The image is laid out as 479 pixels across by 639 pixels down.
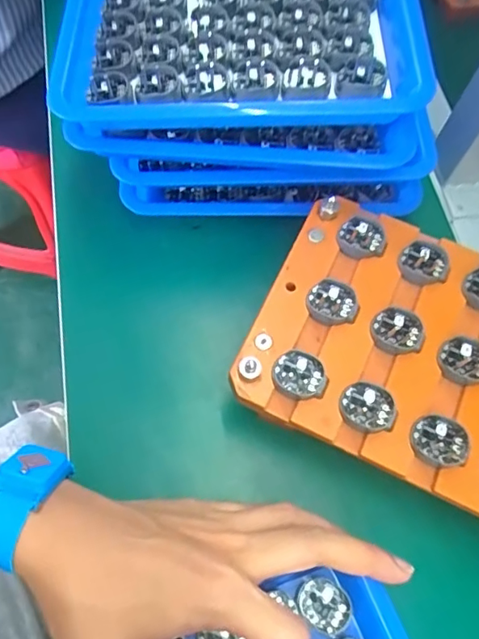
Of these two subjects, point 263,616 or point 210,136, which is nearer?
point 263,616

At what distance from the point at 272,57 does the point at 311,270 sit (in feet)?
0.425

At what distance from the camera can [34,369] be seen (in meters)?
1.113

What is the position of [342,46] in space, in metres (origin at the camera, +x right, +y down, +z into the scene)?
(0.061, -0.164, 0.314)

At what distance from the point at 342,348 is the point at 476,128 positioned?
0.631 ft

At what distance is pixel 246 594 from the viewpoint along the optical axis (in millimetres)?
228

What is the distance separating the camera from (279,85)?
0.994ft

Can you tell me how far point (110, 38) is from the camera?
1.055 feet

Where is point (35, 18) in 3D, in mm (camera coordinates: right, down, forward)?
(-240, -353, 586)

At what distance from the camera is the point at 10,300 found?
117.3cm

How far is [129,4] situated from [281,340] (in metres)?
0.242

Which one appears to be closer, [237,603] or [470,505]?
[237,603]

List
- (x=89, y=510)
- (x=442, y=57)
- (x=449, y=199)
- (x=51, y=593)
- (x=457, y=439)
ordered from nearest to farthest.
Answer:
(x=51, y=593) → (x=89, y=510) → (x=457, y=439) → (x=449, y=199) → (x=442, y=57)

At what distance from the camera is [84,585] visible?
8.54 inches

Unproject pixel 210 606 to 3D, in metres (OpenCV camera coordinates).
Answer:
(-0.013, 0.126, 0.220)

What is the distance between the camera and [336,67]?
317mm

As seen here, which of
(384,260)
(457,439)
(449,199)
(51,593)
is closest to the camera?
(51,593)

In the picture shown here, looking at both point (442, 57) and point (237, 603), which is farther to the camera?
point (442, 57)

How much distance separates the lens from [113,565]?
0.225m

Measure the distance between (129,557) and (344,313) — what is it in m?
0.172

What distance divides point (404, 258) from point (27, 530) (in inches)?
10.00

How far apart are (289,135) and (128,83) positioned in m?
0.105

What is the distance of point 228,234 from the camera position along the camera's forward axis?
381mm
